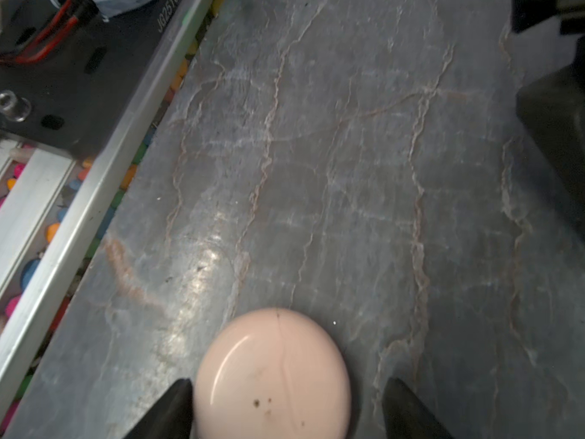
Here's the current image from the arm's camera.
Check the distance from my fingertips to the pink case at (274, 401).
About 1.3 cm.
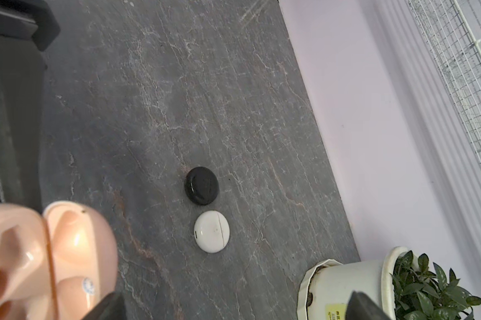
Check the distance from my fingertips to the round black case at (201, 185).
About 29.0 cm.
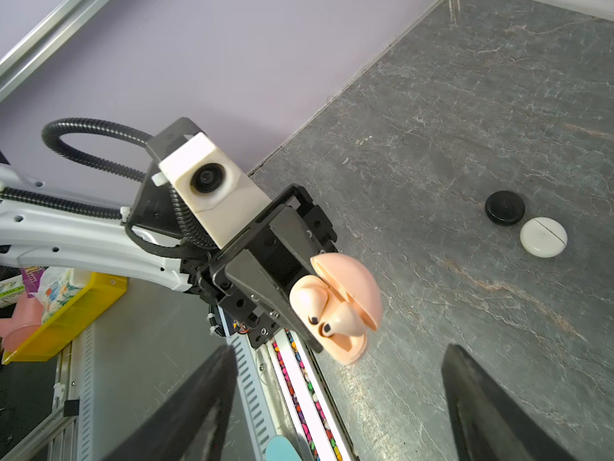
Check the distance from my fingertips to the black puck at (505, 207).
About 39.0 cm.
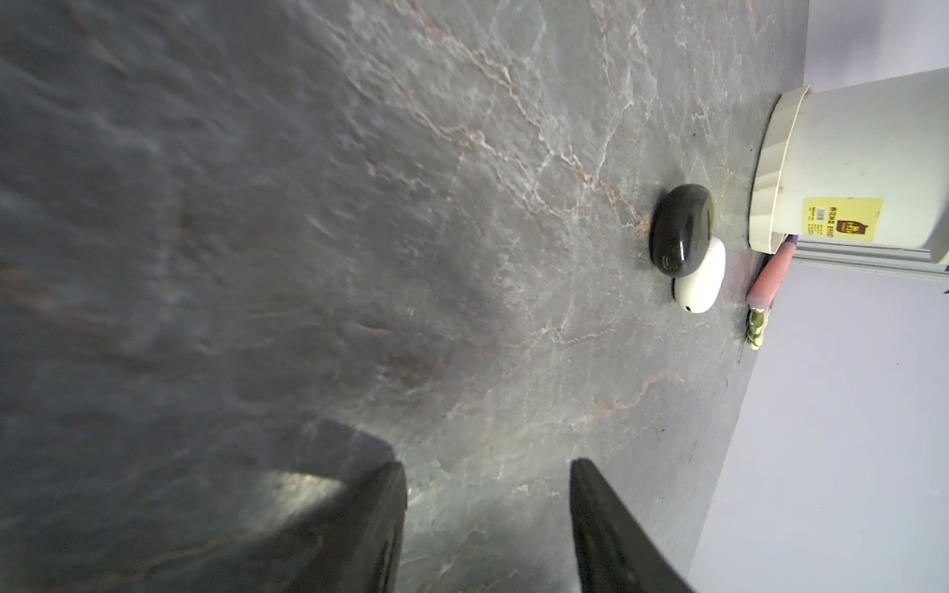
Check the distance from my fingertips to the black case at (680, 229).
About 15.7 cm.
